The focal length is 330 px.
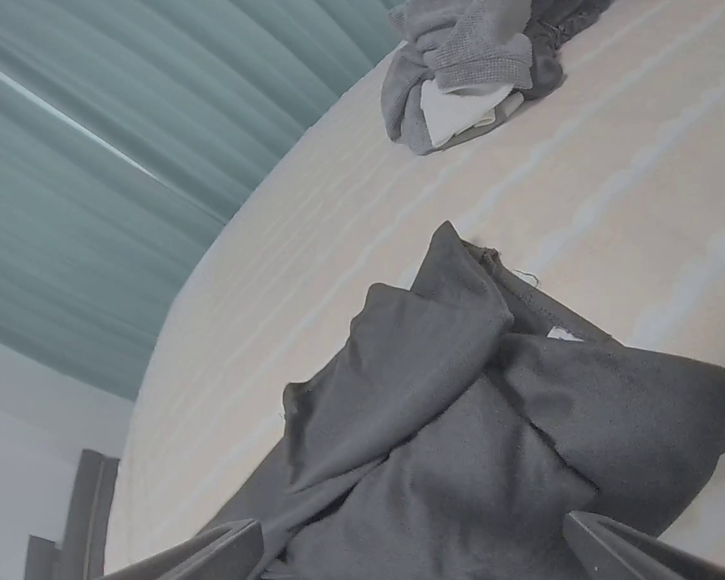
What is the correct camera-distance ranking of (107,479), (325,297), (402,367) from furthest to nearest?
(107,479) > (325,297) > (402,367)

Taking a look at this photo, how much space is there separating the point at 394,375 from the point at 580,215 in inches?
5.88

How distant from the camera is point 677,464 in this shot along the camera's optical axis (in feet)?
0.234

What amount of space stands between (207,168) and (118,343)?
49.82 inches

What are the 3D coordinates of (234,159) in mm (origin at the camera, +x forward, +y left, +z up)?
(1468, 581, 600)

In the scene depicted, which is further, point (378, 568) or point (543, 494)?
point (378, 568)

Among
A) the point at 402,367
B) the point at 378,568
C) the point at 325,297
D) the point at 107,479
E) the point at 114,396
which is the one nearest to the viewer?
the point at 378,568

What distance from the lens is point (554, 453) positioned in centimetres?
10.6

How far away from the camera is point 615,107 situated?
19.9 centimetres

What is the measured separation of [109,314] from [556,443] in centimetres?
228.3

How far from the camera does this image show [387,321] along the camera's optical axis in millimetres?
227

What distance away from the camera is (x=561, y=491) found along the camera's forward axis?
0.095 m

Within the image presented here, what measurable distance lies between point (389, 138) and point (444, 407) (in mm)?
427

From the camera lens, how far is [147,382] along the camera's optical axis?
3.356 feet

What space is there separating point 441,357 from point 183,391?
588mm

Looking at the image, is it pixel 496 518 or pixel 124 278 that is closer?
pixel 496 518

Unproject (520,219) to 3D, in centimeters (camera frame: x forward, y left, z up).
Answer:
(20.7, -10.3, 5.0)

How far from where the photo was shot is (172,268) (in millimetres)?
1701

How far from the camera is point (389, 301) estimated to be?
0.238 m

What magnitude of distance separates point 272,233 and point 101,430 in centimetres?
223.3

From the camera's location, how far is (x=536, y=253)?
0.183m

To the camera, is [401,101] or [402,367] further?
[401,101]

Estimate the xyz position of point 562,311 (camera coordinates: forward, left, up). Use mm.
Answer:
(149, -100, -8)
